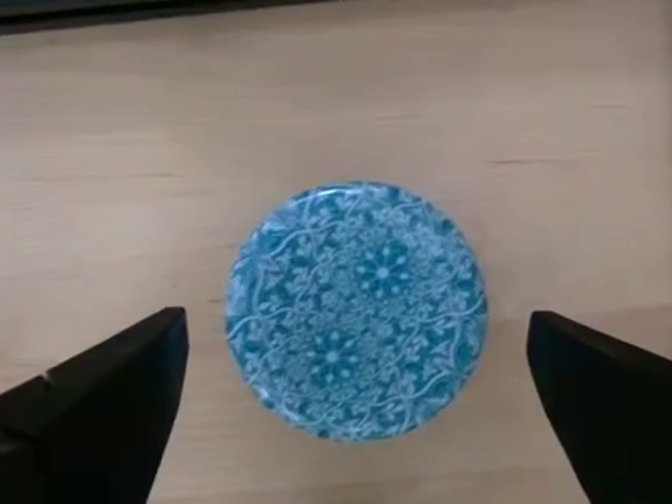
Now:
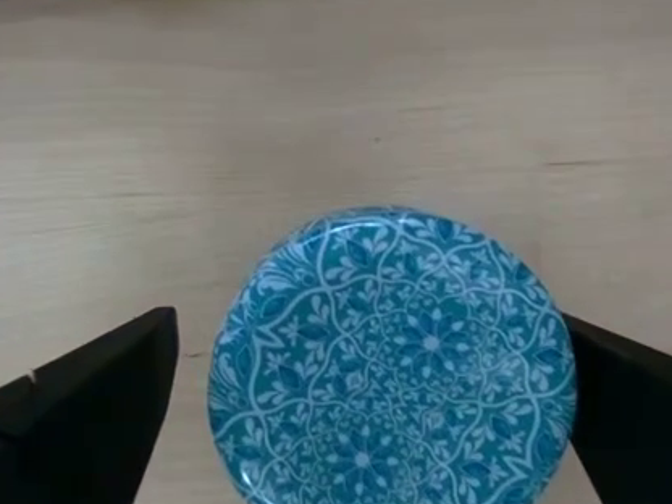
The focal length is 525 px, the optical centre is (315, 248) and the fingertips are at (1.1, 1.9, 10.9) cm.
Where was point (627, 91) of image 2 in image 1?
[554, 110]
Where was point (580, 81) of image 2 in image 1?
[518, 101]
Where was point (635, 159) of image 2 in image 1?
[559, 160]
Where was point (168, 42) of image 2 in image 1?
[204, 64]
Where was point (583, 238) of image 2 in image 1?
[519, 219]
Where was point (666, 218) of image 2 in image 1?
[582, 207]
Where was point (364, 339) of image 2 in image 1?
[335, 268]
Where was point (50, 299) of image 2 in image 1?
[106, 253]
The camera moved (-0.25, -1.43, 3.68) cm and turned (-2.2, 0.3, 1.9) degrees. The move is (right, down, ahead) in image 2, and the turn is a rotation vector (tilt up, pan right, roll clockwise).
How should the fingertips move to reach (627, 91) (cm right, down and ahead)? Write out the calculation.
Same point in image 1: (554, 110)
Lens distortion: small
Without the rotation = (554, 110) rotated by (2.2, -0.3, -1.9) degrees = (548, 81)
Disparity in x = 548 - 627 = -79 px
Pixels from centre = 548 - 315 = 233 px
Depth = (focal length · move right - pixels from centre · move ahead) / disparity = (525 · (-0.25) - 233 · 3.68) / (-79) = (-131.25 - 857.44) / (-79) = -988.69 / (-79) = 12.5 cm
Right of the camera = (x - centre x) · depth / focal length = (627 - 315) · 12.5 / 525 = 7.4 cm
Down from the camera = (y - centre y) · depth / focal length = (91 - 248) · 12.5 / 525 = -3.7 cm
From the fingertips = (right, down, depth) - fingertips = (7.4, -3.7, 12.5) - (1.1, 1.9, 10.9) = (6.3, -5.6, 1.6) cm
Between the fingers? no
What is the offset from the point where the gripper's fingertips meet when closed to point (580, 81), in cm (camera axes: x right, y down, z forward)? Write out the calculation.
Same point in image 1: (518, 101)
Lens distortion: small
Without the rotation = (518, 101) rotated by (2.2, -0.3, -1.9) degrees = (512, 73)
Disparity in x = 512 - 580 = -68 px
Pixels from centre = 512 - 315 = 197 px
Depth = (focal length · move right - pixels from centre · move ahead) / disparity = (525 · (-0.25) - 197 · 3.68) / (-68) = (-131.25 - 724.96) / (-68) = -856.21 / (-68) = 12.6 cm
Right of the camera = (x - centre x) · depth / focal length = (580 - 315) · 12.6 / 525 = 6.4 cm
Down from the camera = (y - centre y) · depth / focal length = (81 - 248) · 12.6 / 525 = -4.0 cm
From the fingertips = (right, down, depth) - fingertips = (6.4, -4.0, 12.6) - (1.1, 1.9, 10.9) = (5.3, -5.9, 1.7) cm
Between the fingers? no
